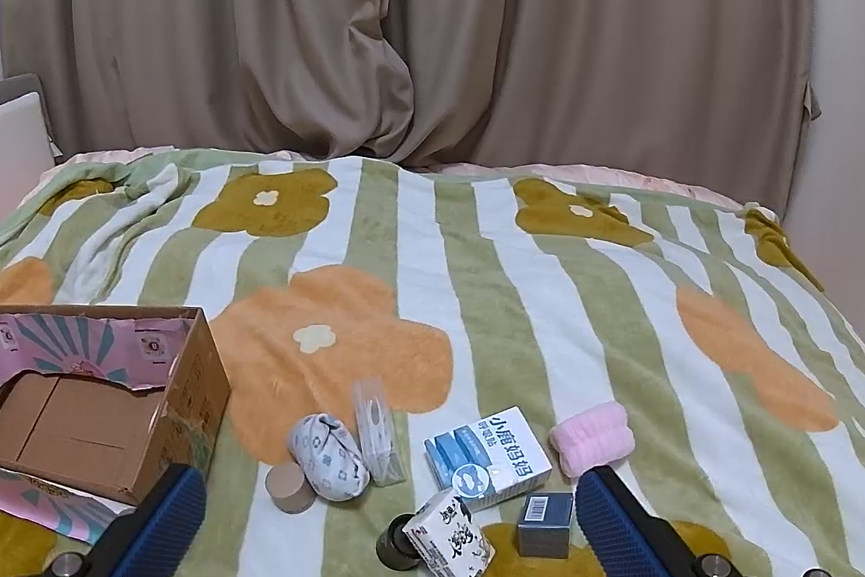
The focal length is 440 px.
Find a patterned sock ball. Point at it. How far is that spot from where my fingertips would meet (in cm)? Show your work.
Where the fingertips would meet: pixel (389, 459), depth ≈ 12.9 cm
Patterned sock ball: pixel (330, 457), depth ≈ 30.8 cm
Forward = object depth - fingertip depth = 30.8 - 12.9 = 17.9 cm
Right of the fingertips ≈ -4.0 cm
Down from the fingertips ≈ 4.9 cm
Straight-line distance = sqrt(forward^2 + right^2 + down^2) = sqrt(17.9^2 + (-4.0)^2 + 4.9^2) = 19.0 cm
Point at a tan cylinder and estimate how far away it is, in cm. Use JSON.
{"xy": [291, 488], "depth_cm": 31.3}
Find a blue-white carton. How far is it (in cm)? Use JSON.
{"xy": [488, 459], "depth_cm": 32.6}
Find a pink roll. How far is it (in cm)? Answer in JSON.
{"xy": [593, 446], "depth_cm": 33.6}
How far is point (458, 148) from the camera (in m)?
0.960
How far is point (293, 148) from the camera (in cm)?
97.1
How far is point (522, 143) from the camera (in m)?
0.951
